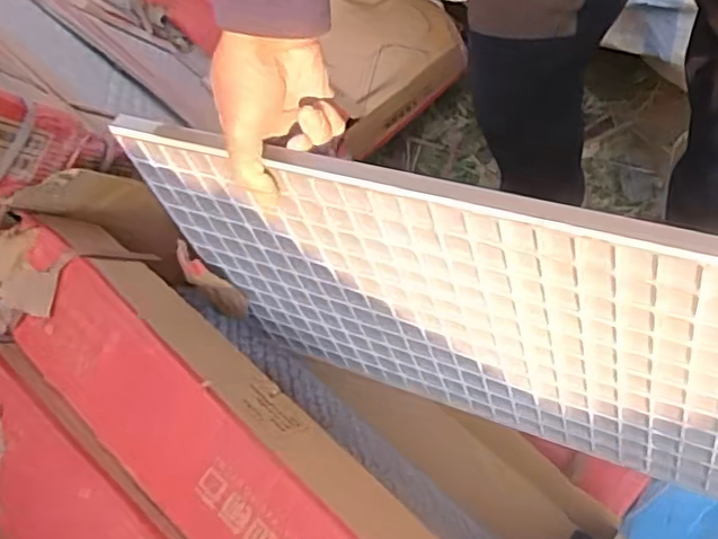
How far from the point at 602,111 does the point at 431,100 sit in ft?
1.118

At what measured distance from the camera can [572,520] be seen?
0.695 m

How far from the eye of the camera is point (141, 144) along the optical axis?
60.5 cm

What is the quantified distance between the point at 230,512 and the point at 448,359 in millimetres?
214

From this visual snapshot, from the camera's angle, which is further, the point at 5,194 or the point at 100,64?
the point at 100,64

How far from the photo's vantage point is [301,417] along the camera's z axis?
0.587m

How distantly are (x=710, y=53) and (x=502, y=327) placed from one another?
40.7 centimetres

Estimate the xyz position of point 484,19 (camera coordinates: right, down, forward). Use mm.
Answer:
(136, -259, 692)

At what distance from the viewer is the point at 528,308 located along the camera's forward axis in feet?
1.531

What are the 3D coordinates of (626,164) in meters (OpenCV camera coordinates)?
(0.512, -0.202, 1.200)

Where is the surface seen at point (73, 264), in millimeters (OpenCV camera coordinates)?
(-243, -2, 665)

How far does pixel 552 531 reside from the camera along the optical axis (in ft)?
2.334

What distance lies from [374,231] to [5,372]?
0.360 meters

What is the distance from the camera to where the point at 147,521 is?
0.549 metres

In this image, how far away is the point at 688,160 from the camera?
78.0 centimetres

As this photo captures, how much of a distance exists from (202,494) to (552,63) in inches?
25.01

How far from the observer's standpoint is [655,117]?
47.67 inches

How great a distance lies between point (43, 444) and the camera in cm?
61.0
